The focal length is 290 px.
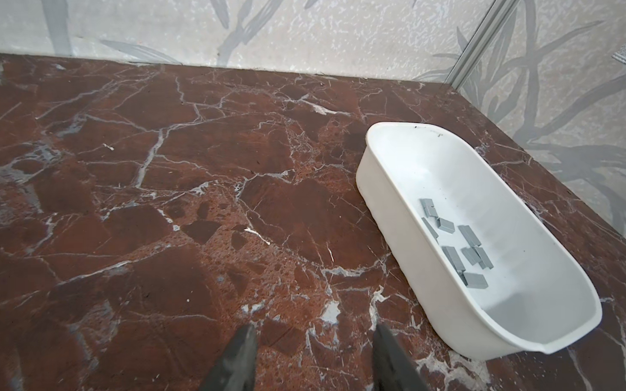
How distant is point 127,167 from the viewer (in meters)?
0.28

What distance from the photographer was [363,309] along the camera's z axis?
0.26 m

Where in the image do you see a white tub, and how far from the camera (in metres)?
(367, 170), 0.323 metres

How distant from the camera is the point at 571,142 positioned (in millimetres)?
587

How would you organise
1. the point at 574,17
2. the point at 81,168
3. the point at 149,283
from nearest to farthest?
the point at 149,283, the point at 81,168, the point at 574,17

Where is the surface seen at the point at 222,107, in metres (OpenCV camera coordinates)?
(-0.119, -0.109, 0.375)

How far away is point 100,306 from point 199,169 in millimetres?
140

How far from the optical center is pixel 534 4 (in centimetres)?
59.7

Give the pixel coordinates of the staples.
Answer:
(453, 258)

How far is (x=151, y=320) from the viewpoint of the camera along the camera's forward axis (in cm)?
20.6

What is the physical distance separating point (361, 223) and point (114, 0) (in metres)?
0.41

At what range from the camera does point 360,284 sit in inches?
10.80

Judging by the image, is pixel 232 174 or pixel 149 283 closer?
pixel 149 283

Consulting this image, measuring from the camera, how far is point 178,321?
21.0 centimetres

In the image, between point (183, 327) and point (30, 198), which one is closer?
point (183, 327)

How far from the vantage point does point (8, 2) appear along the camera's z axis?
0.32 meters

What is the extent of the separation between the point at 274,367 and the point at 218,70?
1.243 feet

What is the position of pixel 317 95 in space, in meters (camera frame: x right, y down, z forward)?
(0.007, -0.157, 0.472)

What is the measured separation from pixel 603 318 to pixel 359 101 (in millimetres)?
421
